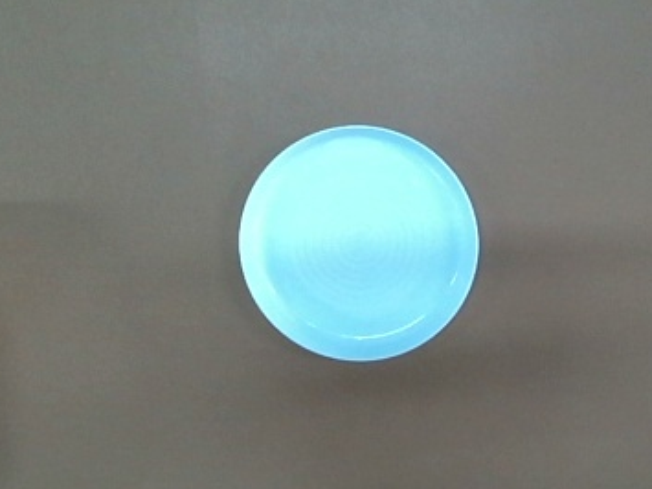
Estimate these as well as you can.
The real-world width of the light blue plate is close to 0.183 metres.
